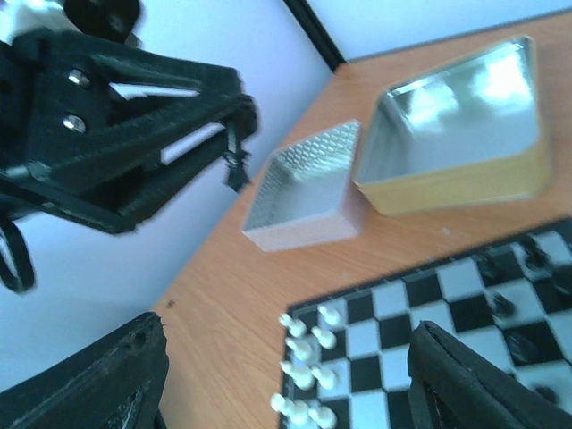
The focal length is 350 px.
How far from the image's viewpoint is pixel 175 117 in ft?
0.439

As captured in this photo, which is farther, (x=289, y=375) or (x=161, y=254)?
(x=161, y=254)

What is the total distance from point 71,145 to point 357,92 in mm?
599

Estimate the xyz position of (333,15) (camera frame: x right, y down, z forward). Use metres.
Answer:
(0.101, -0.412, 0.726)

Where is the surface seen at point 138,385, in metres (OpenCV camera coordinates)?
(-0.034, 0.040, 0.080)

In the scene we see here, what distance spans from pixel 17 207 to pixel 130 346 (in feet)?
0.389

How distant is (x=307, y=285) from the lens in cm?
43.2

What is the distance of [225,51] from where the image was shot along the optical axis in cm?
68.7

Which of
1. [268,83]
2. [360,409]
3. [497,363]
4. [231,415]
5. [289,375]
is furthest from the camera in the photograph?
[268,83]

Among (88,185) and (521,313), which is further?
(521,313)

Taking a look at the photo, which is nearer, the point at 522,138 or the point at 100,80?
the point at 100,80

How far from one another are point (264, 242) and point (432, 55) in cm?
41.1

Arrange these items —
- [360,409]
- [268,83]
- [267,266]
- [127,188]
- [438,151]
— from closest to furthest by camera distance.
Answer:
[127,188], [360,409], [438,151], [267,266], [268,83]

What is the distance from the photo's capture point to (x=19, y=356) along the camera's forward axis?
1.927 ft

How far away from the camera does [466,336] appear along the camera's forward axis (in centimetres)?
26.9

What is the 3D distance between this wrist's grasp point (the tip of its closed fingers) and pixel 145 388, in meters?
0.038

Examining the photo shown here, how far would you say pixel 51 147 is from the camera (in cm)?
12.4

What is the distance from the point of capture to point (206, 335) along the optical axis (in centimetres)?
49.4

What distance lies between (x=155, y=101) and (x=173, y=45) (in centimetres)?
53.9

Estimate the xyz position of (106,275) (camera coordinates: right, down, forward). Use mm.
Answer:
(-329, 116, 639)

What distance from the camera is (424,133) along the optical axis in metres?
0.463

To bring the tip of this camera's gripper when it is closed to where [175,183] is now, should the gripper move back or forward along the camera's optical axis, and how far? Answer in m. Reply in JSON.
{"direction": "forward", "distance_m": 0.067}

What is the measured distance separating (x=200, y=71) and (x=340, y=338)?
11.03 inches

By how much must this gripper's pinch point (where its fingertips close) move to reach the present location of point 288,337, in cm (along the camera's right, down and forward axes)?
(0.1, 10.3, 28.5)

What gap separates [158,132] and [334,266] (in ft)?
1.061

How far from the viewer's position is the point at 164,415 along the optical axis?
450mm

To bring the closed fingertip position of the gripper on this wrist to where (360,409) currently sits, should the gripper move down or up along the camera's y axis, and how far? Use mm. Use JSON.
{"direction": "down", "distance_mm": 129}
